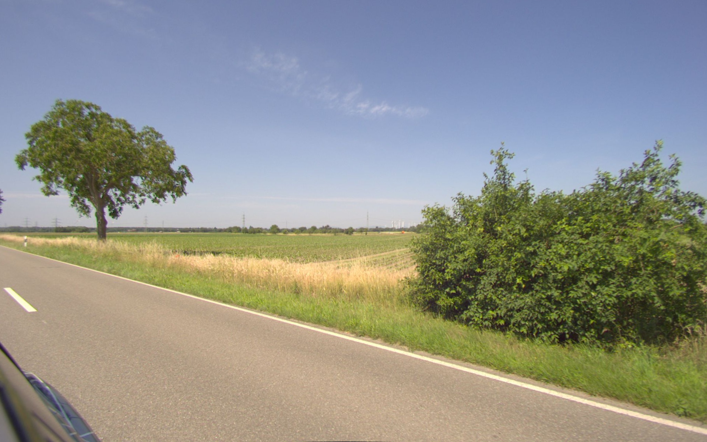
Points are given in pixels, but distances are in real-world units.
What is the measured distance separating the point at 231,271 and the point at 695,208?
10.5m

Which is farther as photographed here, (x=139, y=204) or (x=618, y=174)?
(x=139, y=204)

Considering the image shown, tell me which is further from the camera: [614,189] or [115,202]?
[115,202]

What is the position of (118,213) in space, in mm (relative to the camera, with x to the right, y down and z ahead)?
(-18816, -508, 30137)

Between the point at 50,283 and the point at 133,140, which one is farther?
the point at 133,140

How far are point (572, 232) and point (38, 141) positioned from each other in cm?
3055

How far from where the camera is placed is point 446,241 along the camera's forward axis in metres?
6.34

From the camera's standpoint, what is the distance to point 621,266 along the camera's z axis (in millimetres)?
4598

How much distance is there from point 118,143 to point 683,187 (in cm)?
2629

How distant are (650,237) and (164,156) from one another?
28.1m

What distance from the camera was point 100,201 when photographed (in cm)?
2671

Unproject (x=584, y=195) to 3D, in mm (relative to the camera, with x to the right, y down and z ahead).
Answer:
(3562, -350, 5537)

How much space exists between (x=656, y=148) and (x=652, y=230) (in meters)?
1.97

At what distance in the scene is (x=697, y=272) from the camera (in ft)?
14.0

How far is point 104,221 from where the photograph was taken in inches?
1058

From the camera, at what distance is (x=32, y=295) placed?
849 cm

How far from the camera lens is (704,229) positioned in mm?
4832

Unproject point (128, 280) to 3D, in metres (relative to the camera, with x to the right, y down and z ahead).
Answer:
(-6.92, 1.86, 11.57)

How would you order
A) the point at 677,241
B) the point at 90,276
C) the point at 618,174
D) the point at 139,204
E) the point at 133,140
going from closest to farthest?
the point at 677,241 < the point at 618,174 < the point at 90,276 < the point at 133,140 < the point at 139,204

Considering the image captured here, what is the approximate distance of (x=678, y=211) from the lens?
4.85 m

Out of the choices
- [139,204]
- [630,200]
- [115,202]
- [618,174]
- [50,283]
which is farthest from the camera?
[115,202]

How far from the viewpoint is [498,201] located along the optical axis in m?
5.91

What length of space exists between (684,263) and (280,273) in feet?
25.7
